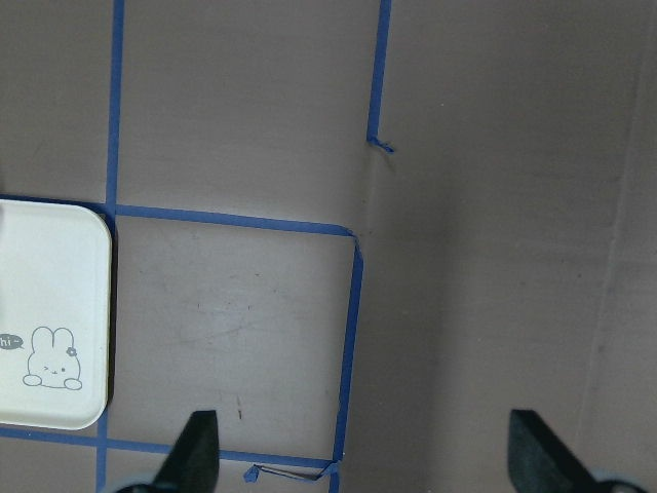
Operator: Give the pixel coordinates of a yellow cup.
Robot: no yellow cup visible
